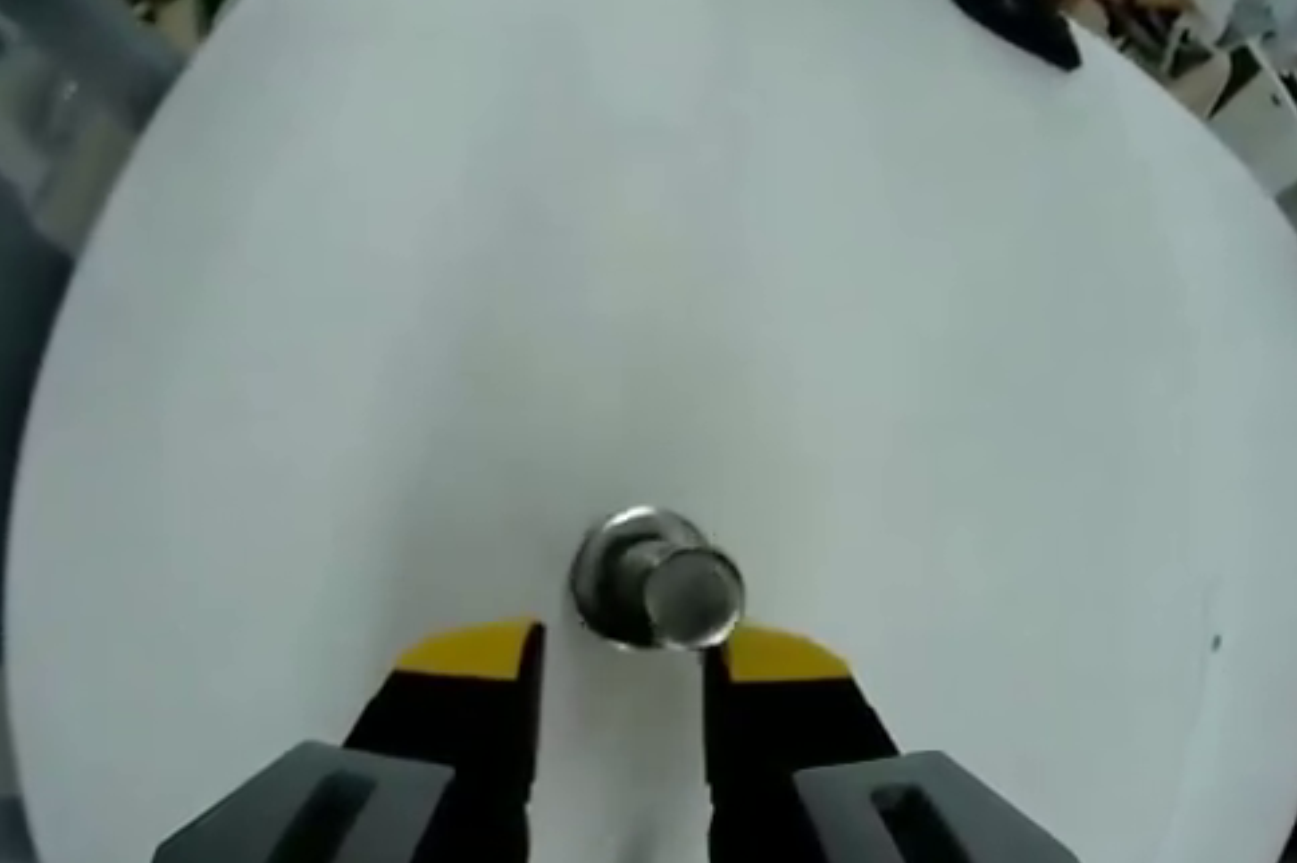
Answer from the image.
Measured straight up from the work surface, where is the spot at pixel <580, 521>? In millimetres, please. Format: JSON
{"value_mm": 0}
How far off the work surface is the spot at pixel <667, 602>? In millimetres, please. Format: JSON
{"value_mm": 61}
